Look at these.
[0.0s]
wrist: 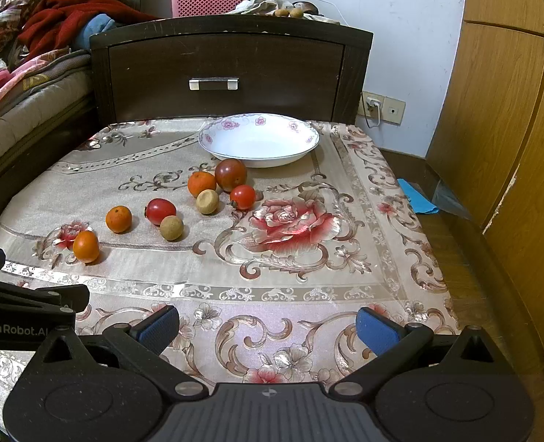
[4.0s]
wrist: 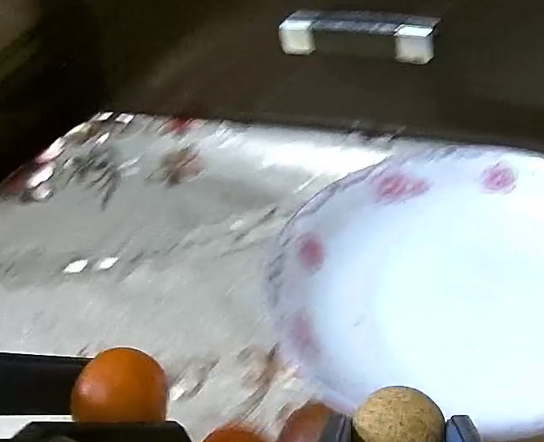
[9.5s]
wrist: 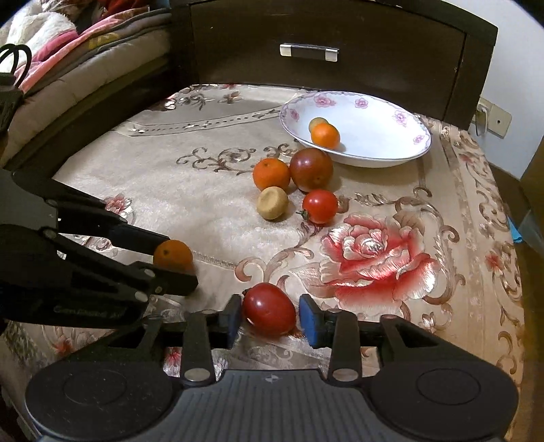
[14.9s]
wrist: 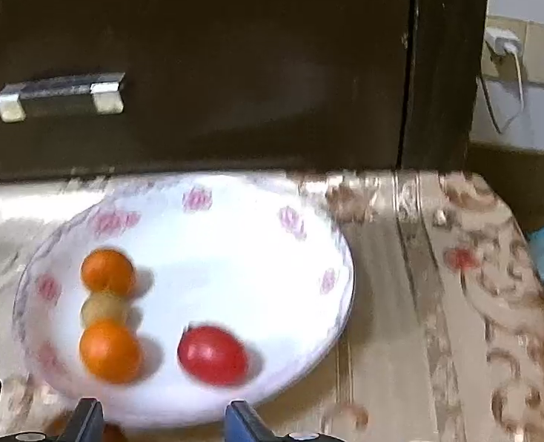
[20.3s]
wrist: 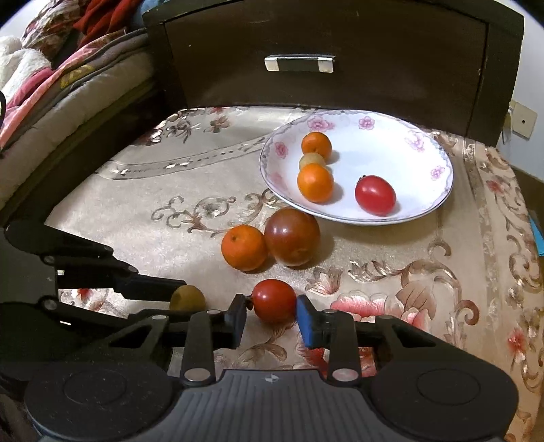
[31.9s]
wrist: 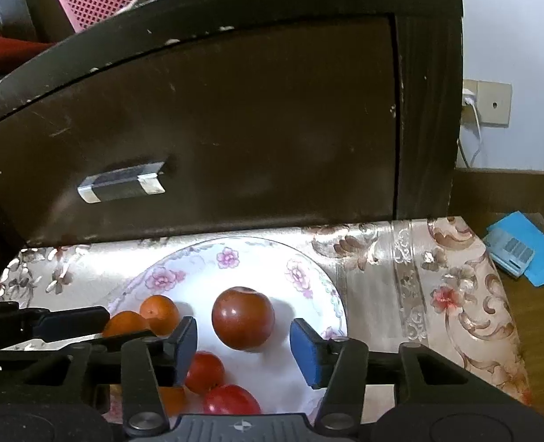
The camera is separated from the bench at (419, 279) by 231 mm.
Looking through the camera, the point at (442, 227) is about 250 mm away.
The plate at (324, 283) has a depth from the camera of 209 mm.
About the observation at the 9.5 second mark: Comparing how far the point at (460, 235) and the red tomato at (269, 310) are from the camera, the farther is the point at (460, 235).
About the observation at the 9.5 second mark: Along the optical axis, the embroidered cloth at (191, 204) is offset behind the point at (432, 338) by 170 mm.
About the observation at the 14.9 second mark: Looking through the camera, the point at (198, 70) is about 343 mm away.
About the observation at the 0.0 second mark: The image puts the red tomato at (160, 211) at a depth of 279 mm.
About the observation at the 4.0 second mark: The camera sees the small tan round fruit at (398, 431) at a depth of 128 mm.
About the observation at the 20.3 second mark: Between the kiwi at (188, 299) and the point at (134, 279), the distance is 40 mm.
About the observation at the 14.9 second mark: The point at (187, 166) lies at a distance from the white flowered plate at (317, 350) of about 191 mm.
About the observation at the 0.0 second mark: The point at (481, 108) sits 585 mm from the camera.
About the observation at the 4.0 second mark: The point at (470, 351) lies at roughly 248 mm from the camera.
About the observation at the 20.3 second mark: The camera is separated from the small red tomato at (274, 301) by 139 mm.
